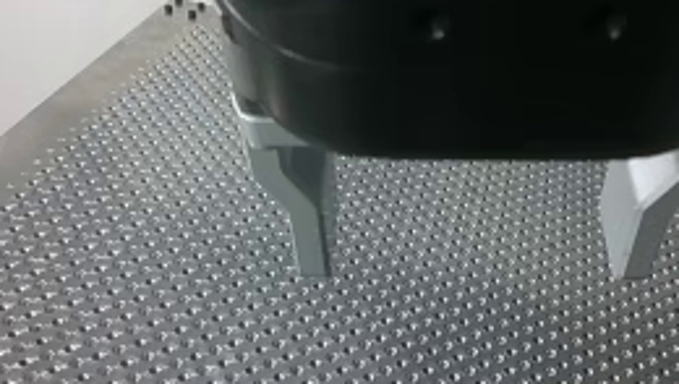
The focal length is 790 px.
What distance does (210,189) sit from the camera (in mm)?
727

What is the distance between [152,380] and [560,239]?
38.6 centimetres

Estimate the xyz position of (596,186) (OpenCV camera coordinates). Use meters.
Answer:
(0.268, -0.006, 0.808)

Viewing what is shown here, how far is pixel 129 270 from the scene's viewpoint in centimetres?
62.7

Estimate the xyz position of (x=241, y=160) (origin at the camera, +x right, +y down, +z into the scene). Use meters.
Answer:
(-0.093, -0.030, 0.770)

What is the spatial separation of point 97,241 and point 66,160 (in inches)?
4.72

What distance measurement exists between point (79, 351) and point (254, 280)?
13.8 cm

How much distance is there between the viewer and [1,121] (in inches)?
72.53

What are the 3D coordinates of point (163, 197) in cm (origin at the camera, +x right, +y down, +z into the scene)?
(-15.2, 0.5, 70.9)

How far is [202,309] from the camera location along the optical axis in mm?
602

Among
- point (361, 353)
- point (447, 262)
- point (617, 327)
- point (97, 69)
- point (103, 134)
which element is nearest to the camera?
point (361, 353)

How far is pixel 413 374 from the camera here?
0.569 meters

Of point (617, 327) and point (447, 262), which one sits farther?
point (447, 262)

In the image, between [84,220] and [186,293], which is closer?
[186,293]

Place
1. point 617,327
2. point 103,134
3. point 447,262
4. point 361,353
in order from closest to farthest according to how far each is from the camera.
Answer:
point 361,353 → point 617,327 → point 447,262 → point 103,134

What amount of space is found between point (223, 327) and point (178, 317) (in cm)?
3.4

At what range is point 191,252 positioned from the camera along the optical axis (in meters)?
0.653

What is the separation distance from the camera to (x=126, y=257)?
0.640 meters

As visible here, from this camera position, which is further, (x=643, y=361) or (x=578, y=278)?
(x=578, y=278)

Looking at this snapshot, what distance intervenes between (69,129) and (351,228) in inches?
11.28

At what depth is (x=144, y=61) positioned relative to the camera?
0.904 m

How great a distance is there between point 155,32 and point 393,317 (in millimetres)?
522

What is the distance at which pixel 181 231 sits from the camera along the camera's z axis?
67.4 cm
